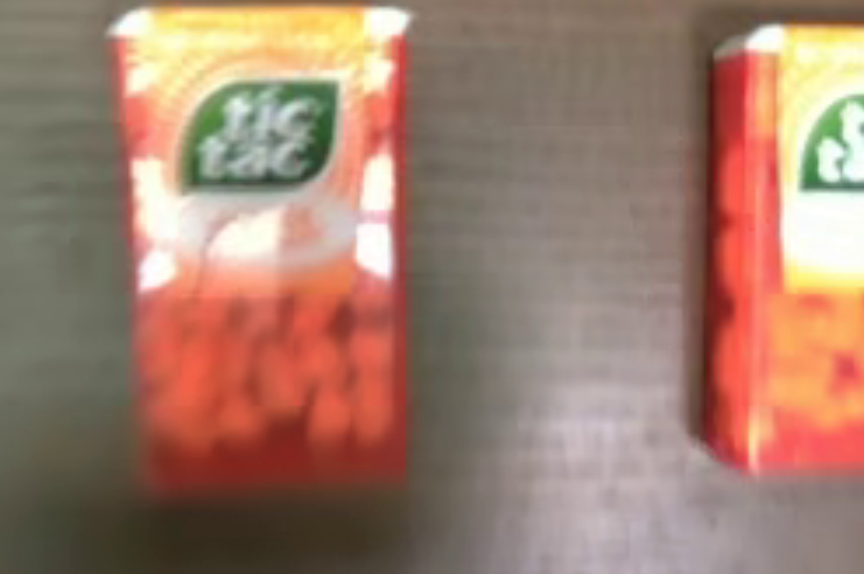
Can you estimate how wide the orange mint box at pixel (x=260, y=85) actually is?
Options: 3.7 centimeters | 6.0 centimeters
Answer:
3.7 centimeters
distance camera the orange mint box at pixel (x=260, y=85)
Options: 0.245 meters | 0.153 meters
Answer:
0.153 meters
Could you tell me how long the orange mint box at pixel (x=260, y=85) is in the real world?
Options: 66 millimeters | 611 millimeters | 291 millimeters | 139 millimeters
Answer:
66 millimeters
